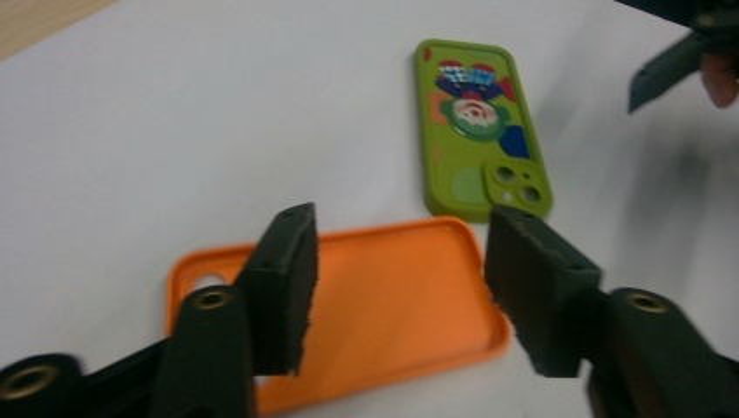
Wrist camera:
Say how far the orange phone case at <384, 305> is from the point at <462, 256>. In centimeters, please. A rough figure will do. Spell it out.
=> five centimetres
Depth of the orange phone case at <384, 305> from the viewer (centimeters)? A rough figure will do. Spell it out.
=> nineteen centimetres
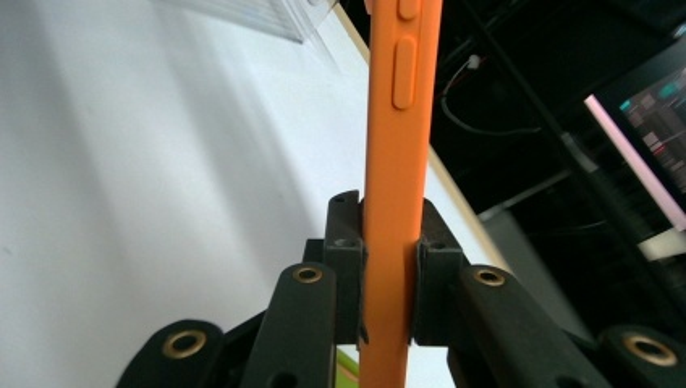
Say how far the case at <400, 122> is from the point at <199, 262>. In centimeters, please. A rough figure will do. Spell it out.
=> thirteen centimetres
Depth of the case at <400, 122> from the viewer (centimeters)? A rough figure will do. Spell it out.
=> seven centimetres
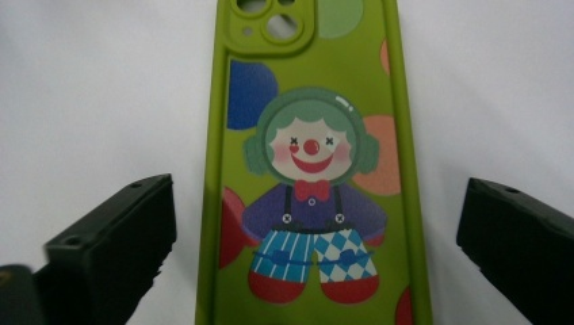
Say how far the green phone case at <314, 169> is from the point at <349, 240>. In centimeters, please. A rough figure will do. Spell it out.
=> three centimetres
Depth of the green phone case at <314, 169> from the viewer (centimeters)? A rough figure will do. Spell it out.
=> ten centimetres
